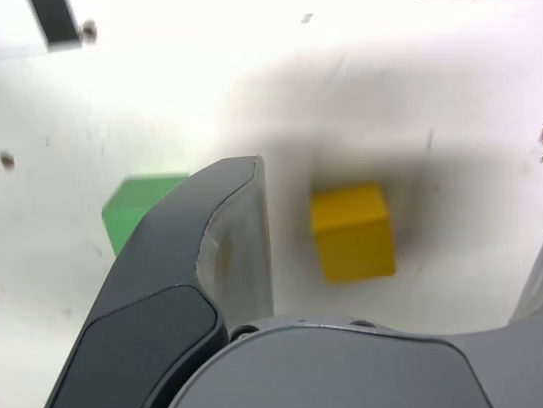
Would the point at x=256, y=69 be farther from the viewpoint than the point at x=378, y=289?

no

Can you tell how far the point at x=420, y=361 is from the camera?

5.6 cm

Quick one: depth of the point at x=154, y=125?

22.1 cm

What's the range from the camera to the point at x=30, y=226?

26.4 cm

Given the point at x=50, y=221 and the point at x=213, y=5, return the one farther from the camera.

the point at x=50, y=221

Quick check: how far is the point at x=50, y=221 from the point at x=213, y=5?

18.1 cm

